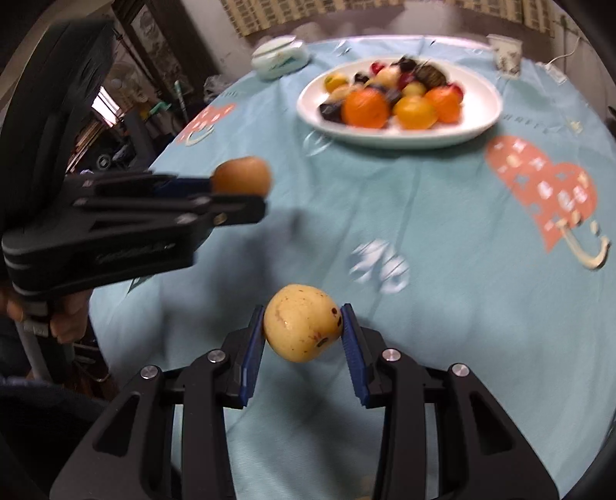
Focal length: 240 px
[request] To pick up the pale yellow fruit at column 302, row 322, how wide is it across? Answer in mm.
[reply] 36 mm
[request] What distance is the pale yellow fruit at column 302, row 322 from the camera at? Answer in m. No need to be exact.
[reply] 0.10 m
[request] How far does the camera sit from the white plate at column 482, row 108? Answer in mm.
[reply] 178 mm
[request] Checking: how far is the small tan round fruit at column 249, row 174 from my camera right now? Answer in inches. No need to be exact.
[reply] 5 in
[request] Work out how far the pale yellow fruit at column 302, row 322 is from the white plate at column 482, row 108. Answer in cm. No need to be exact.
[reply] 30 cm
